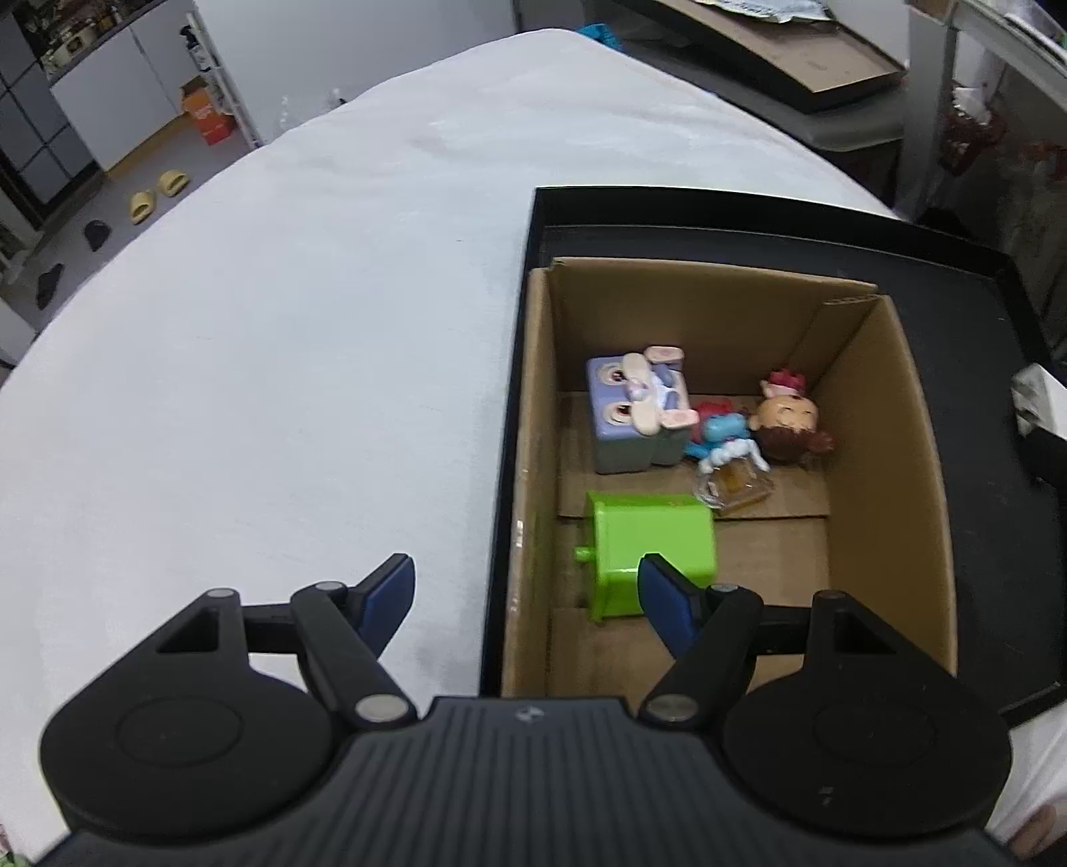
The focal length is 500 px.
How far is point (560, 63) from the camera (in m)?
0.453
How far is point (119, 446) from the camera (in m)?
0.305
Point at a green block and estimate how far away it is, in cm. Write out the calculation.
Pixel: (631, 525)
Opposite edges: (575, 558), (714, 546)
Size in the image = √((714 - 575)² + (558 - 546)²) = 140 px
Actual size ≈ 5.8 cm
Depth = focal length × actual size / size in the image = 500 × 5.8 / 140 = 20.7 cm
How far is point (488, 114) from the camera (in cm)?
41.9
